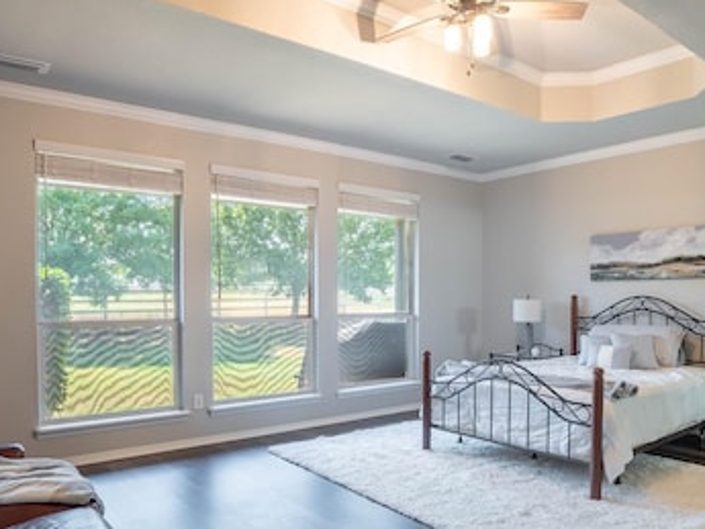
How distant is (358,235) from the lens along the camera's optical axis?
6361 millimetres

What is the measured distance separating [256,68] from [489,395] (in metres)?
2.81

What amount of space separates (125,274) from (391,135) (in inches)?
103

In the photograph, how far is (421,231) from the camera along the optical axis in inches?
265

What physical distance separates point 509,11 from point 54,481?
3282 millimetres

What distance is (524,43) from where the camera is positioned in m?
4.44

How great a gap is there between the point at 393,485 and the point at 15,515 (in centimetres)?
224

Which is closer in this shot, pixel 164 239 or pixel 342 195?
pixel 164 239

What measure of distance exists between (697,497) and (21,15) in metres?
4.77

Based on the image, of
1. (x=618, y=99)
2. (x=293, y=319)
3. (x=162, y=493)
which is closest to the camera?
(x=162, y=493)

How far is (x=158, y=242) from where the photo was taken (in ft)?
16.7

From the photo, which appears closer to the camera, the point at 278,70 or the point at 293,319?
the point at 278,70

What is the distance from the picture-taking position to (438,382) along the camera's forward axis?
15.9 feet

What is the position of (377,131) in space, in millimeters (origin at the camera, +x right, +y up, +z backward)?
(245, 1186, -5518)

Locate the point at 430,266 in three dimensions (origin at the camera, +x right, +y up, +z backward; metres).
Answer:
(0.91, -0.04, -6.78)

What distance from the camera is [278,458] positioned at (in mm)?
4630

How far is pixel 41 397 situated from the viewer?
4.55 m

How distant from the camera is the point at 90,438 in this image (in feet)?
15.3

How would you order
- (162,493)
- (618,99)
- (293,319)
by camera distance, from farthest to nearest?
(293,319) → (618,99) → (162,493)

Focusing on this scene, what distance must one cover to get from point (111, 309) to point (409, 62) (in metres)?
2.98

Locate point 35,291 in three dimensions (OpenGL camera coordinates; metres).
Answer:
(-2.29, -0.21, -4.55)

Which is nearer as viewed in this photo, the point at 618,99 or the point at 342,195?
the point at 618,99

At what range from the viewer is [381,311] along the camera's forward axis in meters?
6.50
